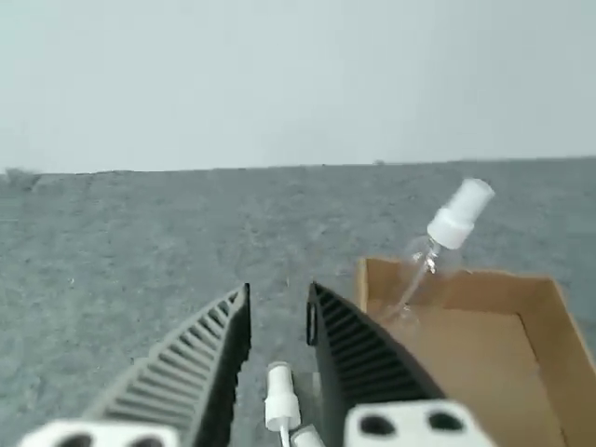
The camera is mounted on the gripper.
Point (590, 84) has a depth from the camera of 54 cm.
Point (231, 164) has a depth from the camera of 58 cm.
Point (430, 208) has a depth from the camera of 51 cm.
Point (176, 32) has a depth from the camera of 45 cm.
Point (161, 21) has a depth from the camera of 44 cm.
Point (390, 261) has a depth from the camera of 37 cm.
